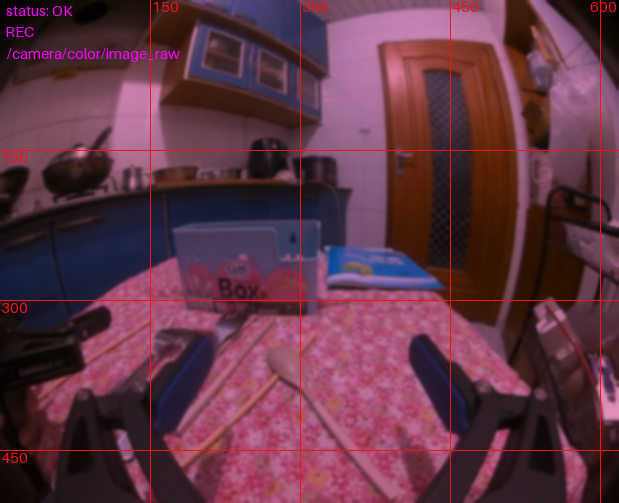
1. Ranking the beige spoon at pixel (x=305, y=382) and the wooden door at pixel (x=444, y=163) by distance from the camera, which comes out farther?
the wooden door
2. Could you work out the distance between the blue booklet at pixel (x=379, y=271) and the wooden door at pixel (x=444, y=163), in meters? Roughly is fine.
1.16 m
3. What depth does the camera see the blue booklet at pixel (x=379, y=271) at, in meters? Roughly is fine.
0.44 m
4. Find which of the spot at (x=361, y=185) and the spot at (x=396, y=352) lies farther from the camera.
the spot at (x=361, y=185)
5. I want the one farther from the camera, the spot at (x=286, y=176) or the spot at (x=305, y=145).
the spot at (x=305, y=145)
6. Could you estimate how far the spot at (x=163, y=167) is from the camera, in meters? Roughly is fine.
0.99 m
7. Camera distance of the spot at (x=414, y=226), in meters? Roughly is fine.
1.32 m
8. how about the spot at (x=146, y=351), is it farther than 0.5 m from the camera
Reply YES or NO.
NO
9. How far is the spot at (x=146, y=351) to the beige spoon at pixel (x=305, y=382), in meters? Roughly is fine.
0.17 m
